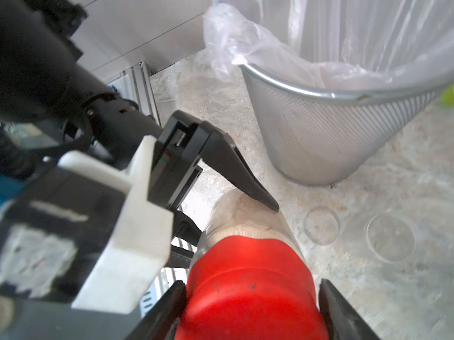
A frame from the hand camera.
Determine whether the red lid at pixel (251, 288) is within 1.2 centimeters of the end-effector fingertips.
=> no
